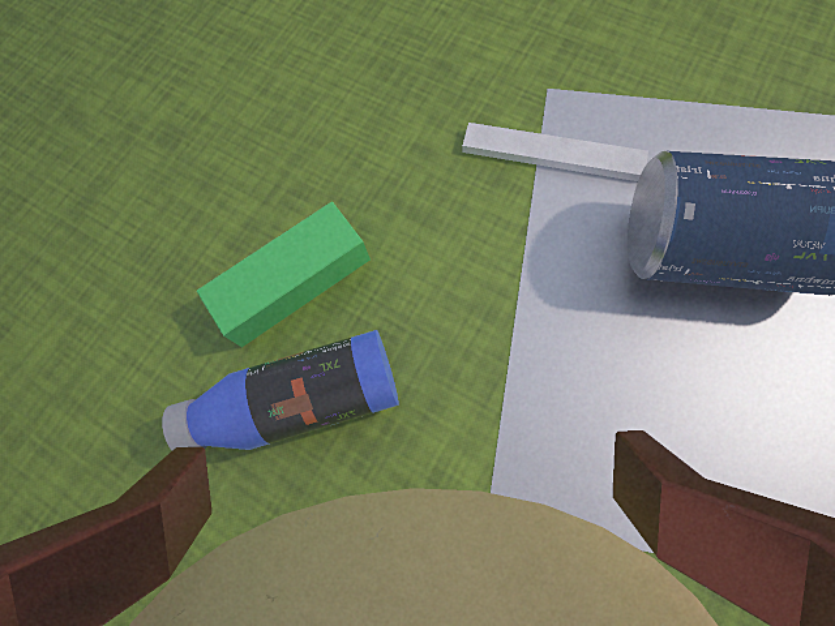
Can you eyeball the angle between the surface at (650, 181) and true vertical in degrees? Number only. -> 0
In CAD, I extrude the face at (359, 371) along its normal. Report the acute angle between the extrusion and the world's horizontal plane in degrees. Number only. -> 82
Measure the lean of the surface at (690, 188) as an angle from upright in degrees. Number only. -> 85
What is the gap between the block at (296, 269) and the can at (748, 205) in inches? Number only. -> 7
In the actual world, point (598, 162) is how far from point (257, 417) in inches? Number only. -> 11
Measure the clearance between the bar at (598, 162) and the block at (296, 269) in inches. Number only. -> 4
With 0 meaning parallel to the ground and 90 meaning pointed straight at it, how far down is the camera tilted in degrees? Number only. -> 71
